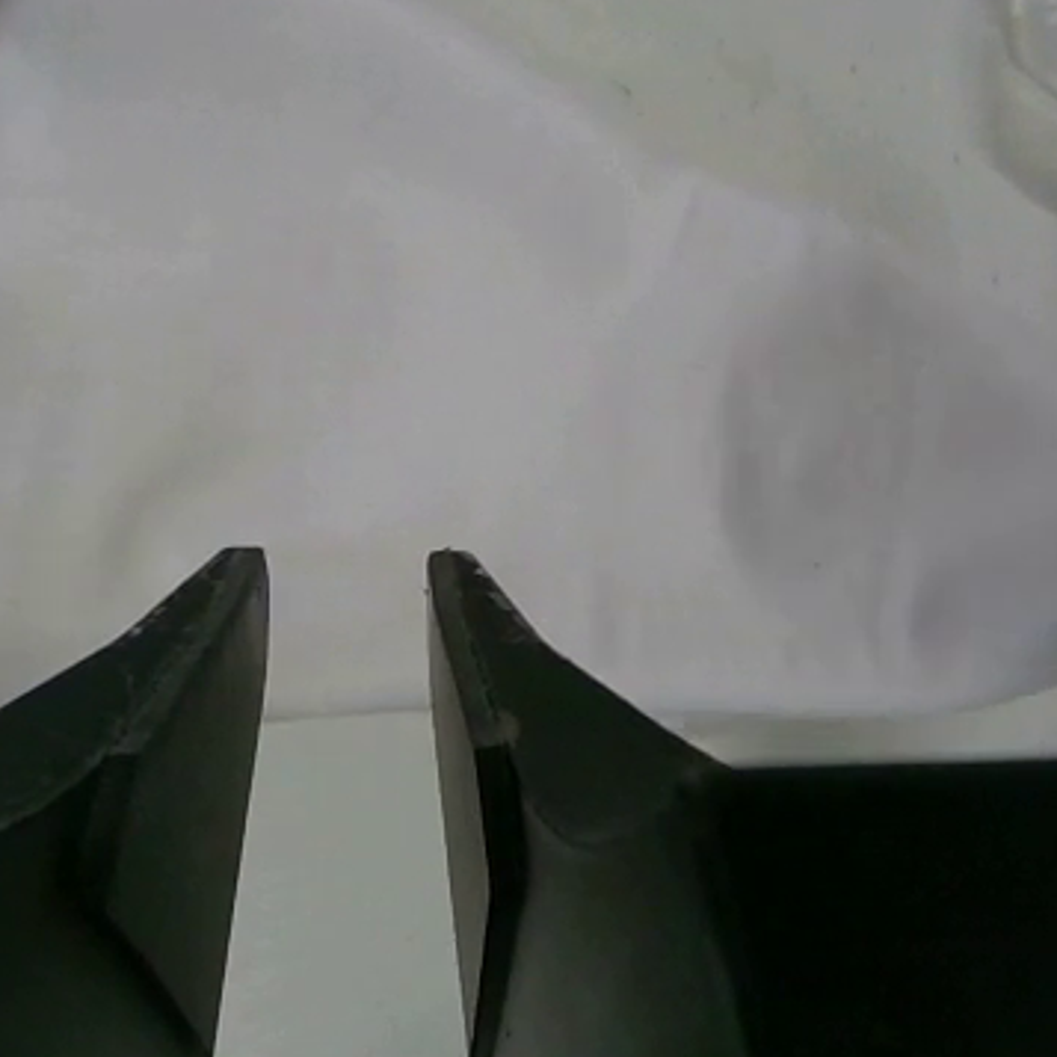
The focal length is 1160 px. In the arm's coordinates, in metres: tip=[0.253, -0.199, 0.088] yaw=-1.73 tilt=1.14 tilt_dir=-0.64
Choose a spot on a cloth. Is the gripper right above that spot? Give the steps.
Cloth: at (270, 267)
Where the gripper would land: (45, 560)
Error right in the image ~ 0.044 m
Error up in the image ~ 0.058 m
Image right, in the arm's axes = (cos(yaw), sin(yaw)) = (cos(-1.73), sin(-1.73)) = (-0.159, -0.987)
Image up, in the arm's axes = (-sin(yaw), cos(yaw)) = (0.987, -0.159)
Move = error right * image right + error up * image up = 0.044 * (-0.159, -0.987) + 0.058 * (0.987, -0.159) = (0.050, -0.053) m
Target = tip + move = (0.253, -0.199) + (0.050, -0.053) = (0.303, -0.252) m
Distance to move = sqrt(0.050**2 + (-0.053)**2) = 0.073 m
Lined up (within 0.02 m)? 0.073 >= 0.02, so no
